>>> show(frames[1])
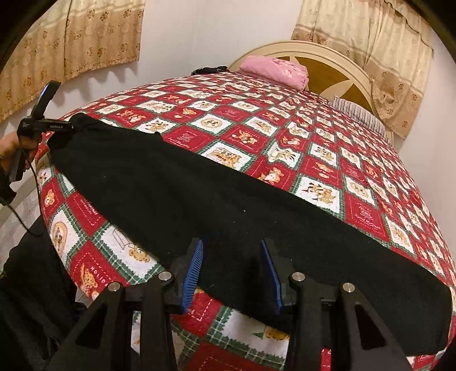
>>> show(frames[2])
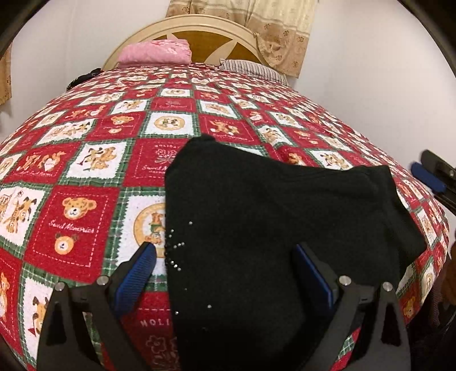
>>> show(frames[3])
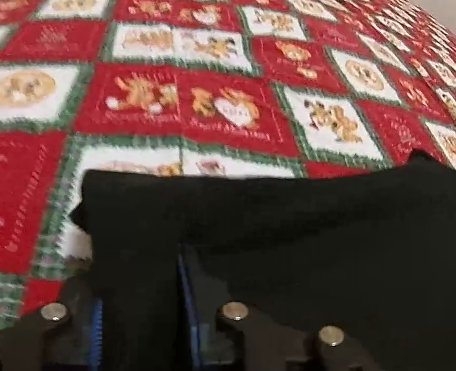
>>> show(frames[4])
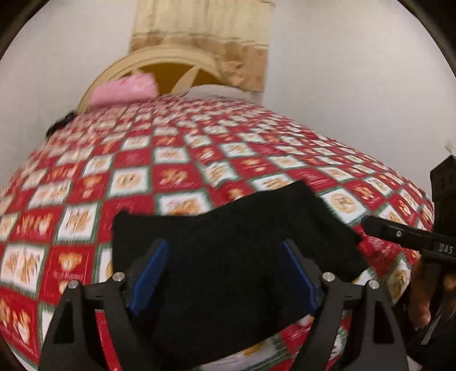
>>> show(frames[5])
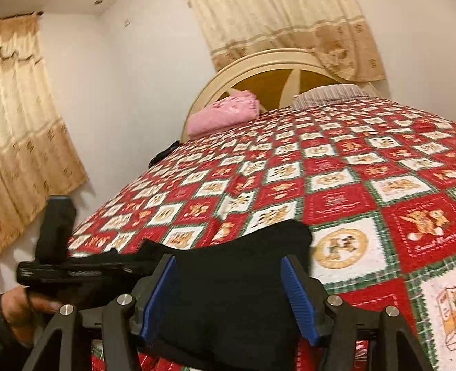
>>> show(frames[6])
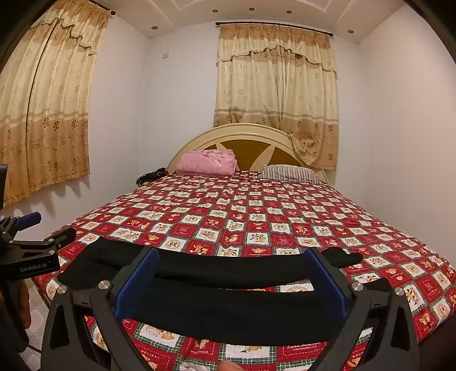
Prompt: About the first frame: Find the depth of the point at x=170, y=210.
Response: 0.187 m

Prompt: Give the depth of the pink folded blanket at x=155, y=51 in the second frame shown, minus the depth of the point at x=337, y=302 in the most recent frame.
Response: 0.824 m

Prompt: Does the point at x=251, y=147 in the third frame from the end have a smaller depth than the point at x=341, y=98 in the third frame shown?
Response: No

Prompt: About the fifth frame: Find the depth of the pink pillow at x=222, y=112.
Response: 1.517 m

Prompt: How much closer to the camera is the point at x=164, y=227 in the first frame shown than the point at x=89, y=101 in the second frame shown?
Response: 0.145 m

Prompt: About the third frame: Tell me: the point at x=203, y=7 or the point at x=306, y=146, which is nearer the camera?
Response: The point at x=306, y=146

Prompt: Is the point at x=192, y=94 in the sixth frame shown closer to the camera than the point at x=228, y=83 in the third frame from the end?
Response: No

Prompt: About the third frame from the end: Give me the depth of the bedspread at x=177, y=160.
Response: 0.390 m

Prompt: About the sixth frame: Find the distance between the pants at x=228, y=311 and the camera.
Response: 0.279 m

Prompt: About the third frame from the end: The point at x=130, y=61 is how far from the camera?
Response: 1.123 m

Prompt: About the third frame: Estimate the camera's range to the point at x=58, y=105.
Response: 0.196 m

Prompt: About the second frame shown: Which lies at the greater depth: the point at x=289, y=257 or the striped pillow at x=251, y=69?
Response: The striped pillow at x=251, y=69

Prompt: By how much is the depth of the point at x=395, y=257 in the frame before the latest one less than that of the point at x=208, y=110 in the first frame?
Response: 0.324 m

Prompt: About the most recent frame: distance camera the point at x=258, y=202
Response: 0.977 m

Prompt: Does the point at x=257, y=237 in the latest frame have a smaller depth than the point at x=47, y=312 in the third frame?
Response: No

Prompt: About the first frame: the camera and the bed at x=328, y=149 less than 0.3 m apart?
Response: No

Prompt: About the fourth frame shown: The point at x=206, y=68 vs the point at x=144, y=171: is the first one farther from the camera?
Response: Yes

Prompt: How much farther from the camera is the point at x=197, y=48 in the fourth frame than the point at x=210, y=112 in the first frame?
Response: 0.834 m

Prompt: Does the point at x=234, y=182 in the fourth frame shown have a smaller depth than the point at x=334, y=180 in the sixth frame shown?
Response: Yes

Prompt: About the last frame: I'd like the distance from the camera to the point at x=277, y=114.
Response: 1.803 m

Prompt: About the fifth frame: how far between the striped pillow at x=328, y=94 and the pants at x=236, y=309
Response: 1.548 m

